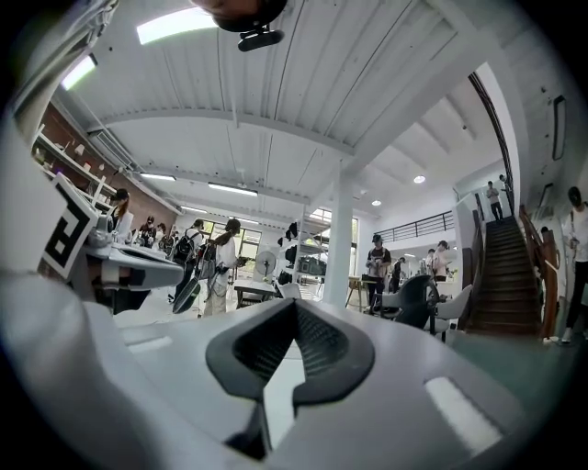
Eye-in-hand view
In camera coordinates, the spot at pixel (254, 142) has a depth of 1.95 m.
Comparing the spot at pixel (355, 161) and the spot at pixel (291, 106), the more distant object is the spot at pixel (355, 161).
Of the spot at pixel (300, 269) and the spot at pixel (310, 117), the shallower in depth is the spot at pixel (310, 117).
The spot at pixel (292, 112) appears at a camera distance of 1.39 m.
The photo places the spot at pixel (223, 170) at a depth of 2.75 m.
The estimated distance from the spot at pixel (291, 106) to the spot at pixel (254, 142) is 0.90 m.
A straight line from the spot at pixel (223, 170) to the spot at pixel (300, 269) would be 2.70 m long.
